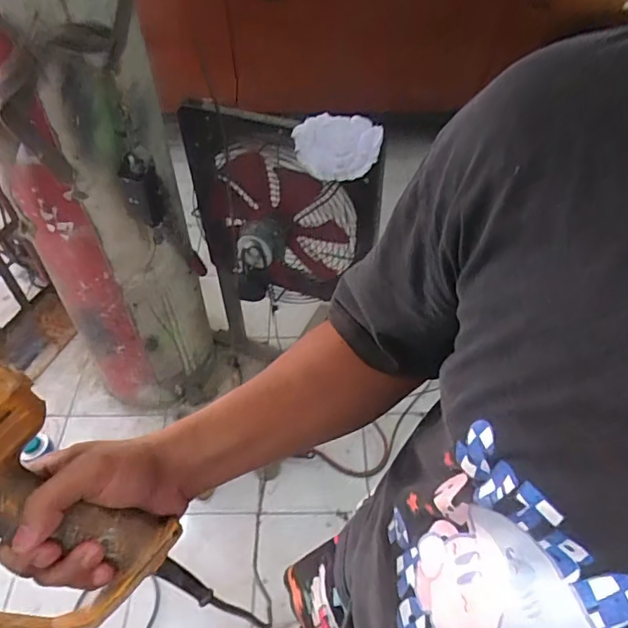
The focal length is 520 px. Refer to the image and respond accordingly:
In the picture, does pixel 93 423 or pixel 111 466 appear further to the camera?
pixel 93 423

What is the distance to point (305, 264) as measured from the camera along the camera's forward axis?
1404mm

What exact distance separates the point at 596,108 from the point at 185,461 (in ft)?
1.069

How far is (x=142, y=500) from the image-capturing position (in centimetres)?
34.7

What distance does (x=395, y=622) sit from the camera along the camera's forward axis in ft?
1.138

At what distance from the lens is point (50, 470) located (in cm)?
35.2

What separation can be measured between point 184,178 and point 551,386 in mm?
2453

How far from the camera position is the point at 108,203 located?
1.106 metres

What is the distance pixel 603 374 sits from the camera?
0.721 feet

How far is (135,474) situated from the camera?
13.40 inches

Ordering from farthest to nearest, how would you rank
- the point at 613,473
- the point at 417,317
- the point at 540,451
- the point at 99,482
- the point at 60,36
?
1. the point at 60,36
2. the point at 417,317
3. the point at 99,482
4. the point at 540,451
5. the point at 613,473

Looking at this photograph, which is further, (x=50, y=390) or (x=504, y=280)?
(x=50, y=390)

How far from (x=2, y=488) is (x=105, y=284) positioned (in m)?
1.012

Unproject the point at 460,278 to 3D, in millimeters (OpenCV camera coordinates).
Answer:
(80, -19, 286)

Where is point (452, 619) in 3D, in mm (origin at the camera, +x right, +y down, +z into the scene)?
(79, 174, 298)

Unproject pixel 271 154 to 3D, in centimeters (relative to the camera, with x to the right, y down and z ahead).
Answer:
(-9.6, -36.1, 118.1)

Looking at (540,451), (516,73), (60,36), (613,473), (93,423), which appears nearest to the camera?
(613,473)

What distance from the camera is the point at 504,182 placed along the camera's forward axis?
0.250m

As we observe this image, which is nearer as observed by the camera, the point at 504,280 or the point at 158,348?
the point at 504,280

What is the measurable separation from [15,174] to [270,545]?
3.559 feet

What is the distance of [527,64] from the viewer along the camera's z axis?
26.7 cm

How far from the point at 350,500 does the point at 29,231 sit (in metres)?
1.070

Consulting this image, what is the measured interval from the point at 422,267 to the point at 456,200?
0.066 m
